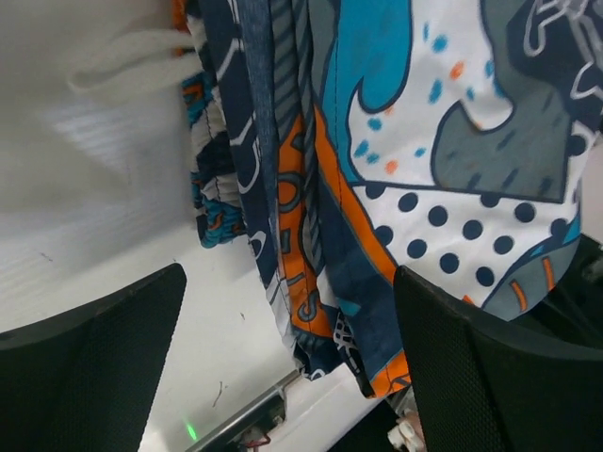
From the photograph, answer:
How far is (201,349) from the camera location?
26.6 centimetres

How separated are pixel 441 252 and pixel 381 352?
56mm

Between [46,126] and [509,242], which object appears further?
[509,242]

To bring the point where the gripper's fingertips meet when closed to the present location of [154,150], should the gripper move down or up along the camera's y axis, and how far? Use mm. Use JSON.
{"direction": "up", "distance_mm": 49}

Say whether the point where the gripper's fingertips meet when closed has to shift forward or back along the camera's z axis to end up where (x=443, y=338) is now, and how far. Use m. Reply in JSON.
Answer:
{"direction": "back", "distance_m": 0.054}

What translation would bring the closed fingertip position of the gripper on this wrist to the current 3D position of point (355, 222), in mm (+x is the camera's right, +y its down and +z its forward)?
(29, -20, 10)

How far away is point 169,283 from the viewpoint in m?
0.131

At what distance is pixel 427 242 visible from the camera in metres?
0.174

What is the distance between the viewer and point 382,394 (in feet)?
0.597

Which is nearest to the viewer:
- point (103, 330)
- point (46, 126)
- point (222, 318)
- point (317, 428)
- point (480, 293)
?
point (103, 330)

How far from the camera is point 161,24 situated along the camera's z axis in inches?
4.95

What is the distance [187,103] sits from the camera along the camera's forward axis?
14.2cm

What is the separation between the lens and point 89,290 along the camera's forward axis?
173 millimetres

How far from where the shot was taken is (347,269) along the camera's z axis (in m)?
0.168

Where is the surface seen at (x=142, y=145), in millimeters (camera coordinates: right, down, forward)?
(-64, -34, 148)

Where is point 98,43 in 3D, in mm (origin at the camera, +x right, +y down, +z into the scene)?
(-66, -60, 118)

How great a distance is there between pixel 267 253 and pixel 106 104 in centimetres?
8.2

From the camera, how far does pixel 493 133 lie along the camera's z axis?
0.164 metres

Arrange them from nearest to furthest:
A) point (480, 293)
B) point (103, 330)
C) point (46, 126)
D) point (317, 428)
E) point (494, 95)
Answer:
point (103, 330)
point (46, 126)
point (494, 95)
point (480, 293)
point (317, 428)

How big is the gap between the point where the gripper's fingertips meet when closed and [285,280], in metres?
0.022

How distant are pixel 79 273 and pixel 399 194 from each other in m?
0.146

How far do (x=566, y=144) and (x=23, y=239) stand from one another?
237mm

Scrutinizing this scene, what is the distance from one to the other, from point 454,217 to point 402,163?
41mm

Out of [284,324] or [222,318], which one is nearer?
[284,324]

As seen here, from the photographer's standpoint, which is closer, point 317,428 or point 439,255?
point 439,255

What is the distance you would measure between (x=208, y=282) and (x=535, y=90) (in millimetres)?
196

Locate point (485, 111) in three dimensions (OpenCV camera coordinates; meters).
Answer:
(0.080, -0.051, 0.159)
